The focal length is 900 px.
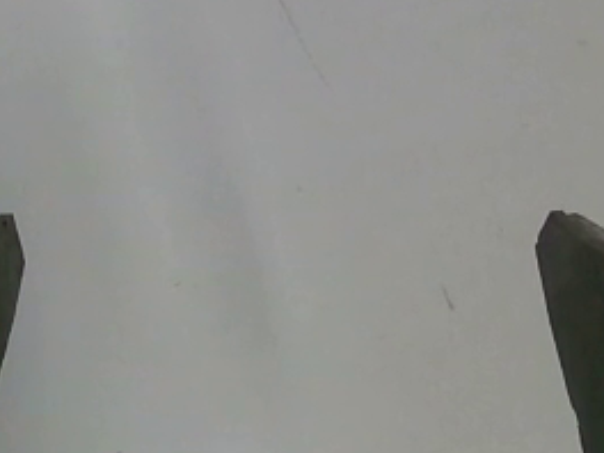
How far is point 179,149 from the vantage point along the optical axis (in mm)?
390

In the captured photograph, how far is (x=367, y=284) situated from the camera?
0.39 m

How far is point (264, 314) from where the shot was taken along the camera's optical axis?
0.38 metres

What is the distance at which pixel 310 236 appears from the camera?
15.48 inches

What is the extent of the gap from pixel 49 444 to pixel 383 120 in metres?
0.20

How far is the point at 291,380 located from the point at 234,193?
0.08 metres

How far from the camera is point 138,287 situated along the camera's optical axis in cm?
37.7

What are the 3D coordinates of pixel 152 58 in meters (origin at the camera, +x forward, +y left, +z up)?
(0.394, 0.067, 0.075)

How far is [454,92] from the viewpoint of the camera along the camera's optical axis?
41.7cm

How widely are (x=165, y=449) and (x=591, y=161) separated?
23.1 centimetres

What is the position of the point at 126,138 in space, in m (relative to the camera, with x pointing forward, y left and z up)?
(0.386, 0.076, 0.039)

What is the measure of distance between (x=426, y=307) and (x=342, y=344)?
0.04 metres

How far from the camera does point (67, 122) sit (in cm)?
38.3

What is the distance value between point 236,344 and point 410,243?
0.289 ft

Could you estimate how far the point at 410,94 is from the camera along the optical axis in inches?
16.25

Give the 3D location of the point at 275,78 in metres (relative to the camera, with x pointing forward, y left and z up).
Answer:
(0.403, 0.012, 0.067)

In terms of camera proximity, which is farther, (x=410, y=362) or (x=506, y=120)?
(x=506, y=120)

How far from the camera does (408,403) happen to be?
388 millimetres

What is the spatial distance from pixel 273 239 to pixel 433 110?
0.318 feet
